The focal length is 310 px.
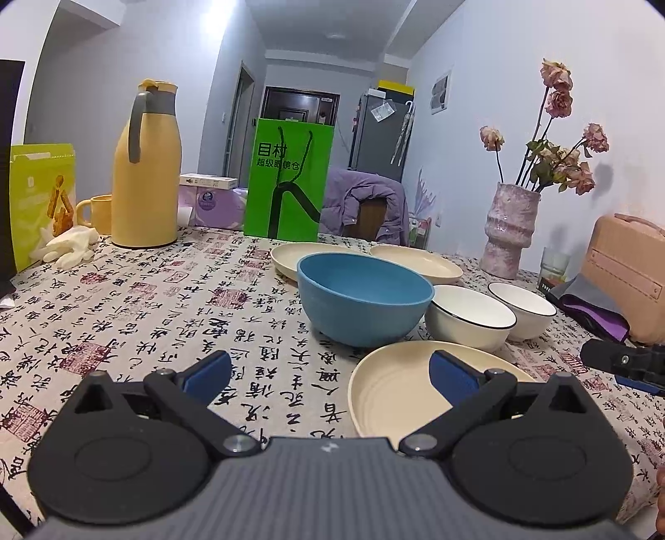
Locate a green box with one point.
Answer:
(39, 200)

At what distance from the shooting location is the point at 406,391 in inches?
10.54

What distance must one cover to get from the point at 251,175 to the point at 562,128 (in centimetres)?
115.2

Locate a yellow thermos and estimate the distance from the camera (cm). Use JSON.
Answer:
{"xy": [145, 166], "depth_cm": 45.8}

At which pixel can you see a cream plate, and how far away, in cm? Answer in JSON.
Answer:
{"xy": [399, 395], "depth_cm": 26.0}

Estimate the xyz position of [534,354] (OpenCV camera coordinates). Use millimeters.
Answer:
(289, 111, 362)

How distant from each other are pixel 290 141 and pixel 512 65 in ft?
4.697

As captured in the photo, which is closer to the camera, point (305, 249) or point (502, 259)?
point (305, 249)

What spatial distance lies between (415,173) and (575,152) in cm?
226.7

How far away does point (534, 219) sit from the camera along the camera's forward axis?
68.7 cm

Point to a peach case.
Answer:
[627,274]

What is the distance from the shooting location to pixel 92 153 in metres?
2.458

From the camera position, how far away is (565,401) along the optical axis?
74 millimetres

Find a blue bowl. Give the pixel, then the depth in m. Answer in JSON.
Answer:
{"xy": [363, 305], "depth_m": 0.270}

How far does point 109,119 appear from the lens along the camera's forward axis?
92.64 inches

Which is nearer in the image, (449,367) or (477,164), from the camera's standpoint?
(449,367)

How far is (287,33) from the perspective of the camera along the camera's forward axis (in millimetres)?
3264

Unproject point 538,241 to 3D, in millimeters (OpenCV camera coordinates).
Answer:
(816, -138, 1019)

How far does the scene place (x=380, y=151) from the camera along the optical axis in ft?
10.251

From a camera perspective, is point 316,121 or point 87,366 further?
point 316,121

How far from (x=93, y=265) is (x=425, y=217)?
2.337 meters

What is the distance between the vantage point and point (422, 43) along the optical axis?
265.7cm

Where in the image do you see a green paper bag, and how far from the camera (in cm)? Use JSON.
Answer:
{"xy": [289, 183], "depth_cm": 67.8}
